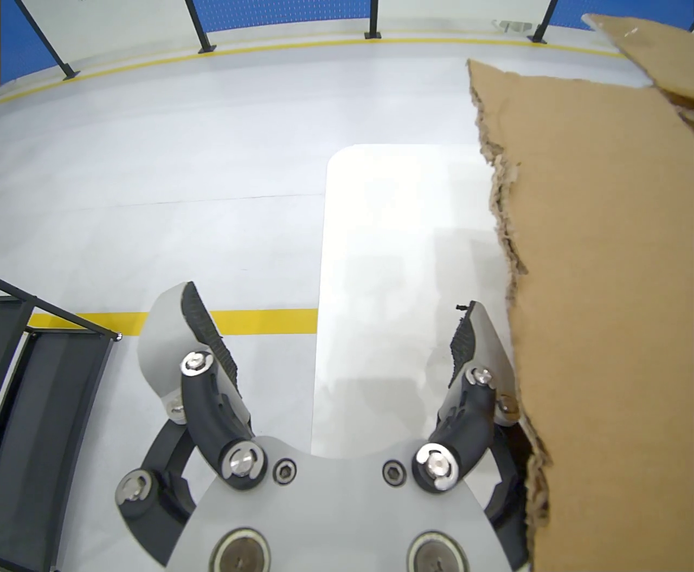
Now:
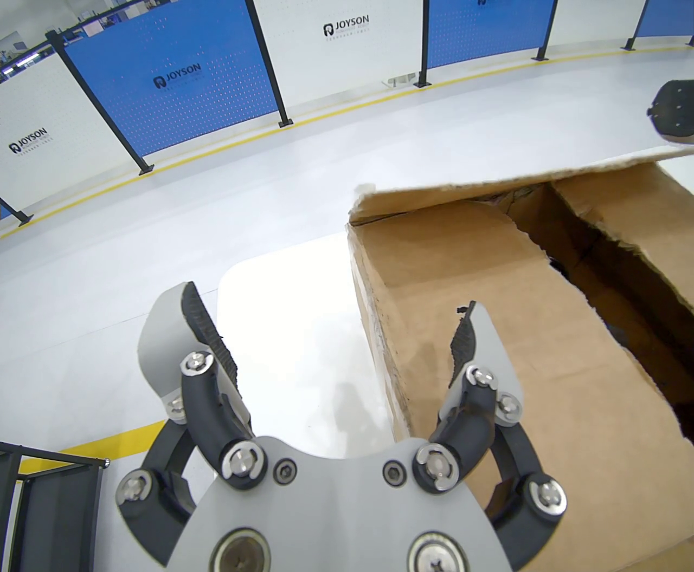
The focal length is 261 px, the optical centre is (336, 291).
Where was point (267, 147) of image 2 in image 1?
[345, 57]
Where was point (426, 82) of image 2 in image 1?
[542, 39]
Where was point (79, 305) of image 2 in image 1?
[114, 175]
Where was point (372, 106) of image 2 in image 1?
[475, 45]
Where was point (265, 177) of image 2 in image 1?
[337, 89]
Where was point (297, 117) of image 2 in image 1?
[388, 33]
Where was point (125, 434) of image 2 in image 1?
[142, 313]
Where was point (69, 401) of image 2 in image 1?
[90, 268]
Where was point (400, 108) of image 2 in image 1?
[506, 57]
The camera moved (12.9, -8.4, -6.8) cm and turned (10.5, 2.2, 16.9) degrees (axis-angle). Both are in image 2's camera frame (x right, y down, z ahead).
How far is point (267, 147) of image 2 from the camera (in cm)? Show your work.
Match in image 1: (345, 57)
Lens distortion: too large to triangulate
Depth by eye ≈ 221.3 cm
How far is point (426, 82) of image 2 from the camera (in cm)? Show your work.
Match in image 1: (542, 39)
Lens distortion: too large to triangulate
Depth by eye ≈ 248.6 cm
